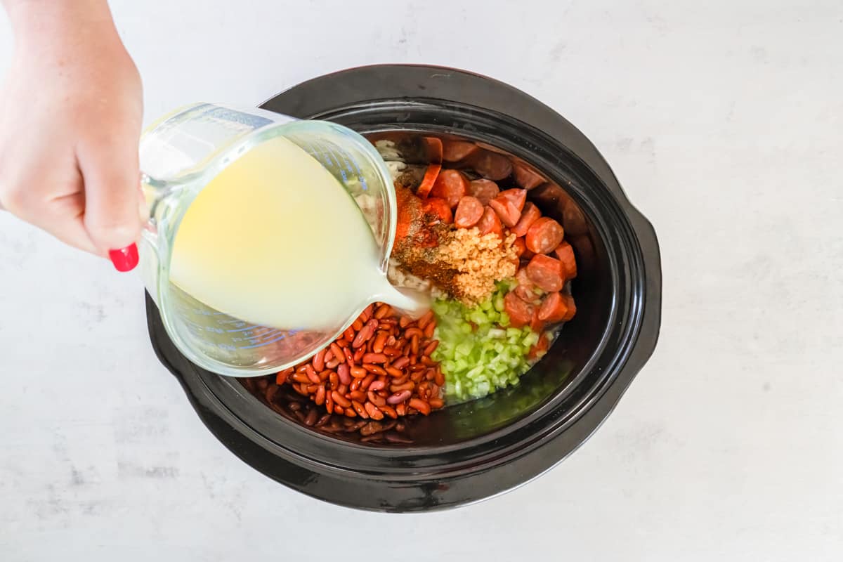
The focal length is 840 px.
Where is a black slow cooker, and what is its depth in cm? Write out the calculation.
Location: (497, 419)
Endpoints: (345, 503), (572, 128)
Size in the image = sqrt((572 - 345)^2 + (503 - 128)^2) = 438 px
Real size ≈ 31.9 cm
Depth = focal length * real size / size in the image = 840 * 31.9 / 438 = 61.2 cm
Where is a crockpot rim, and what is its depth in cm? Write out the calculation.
Location: (594, 402)
Endpoints: (190, 393), (657, 254)
Size in the image = sqrt((657 - 190)^2 + (393 - 254)^2) = 487 px
Real size ≈ 35.2 cm
Depth = focal length * real size / size in the image = 840 * 35.2 / 487 = 60.7 cm
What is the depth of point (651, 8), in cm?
69.2
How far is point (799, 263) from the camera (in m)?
0.693
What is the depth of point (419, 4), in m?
0.696
